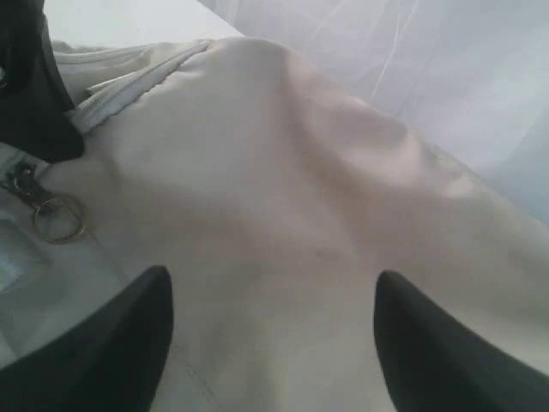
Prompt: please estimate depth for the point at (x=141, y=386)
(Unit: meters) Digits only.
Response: 0.097

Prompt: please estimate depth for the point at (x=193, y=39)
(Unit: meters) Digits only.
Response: 0.668

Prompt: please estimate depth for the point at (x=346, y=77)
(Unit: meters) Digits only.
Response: 0.691

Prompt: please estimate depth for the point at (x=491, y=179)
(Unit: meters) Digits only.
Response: 0.581

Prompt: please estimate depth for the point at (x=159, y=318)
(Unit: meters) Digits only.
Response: 0.106

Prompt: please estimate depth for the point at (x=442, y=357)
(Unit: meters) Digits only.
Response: 0.079

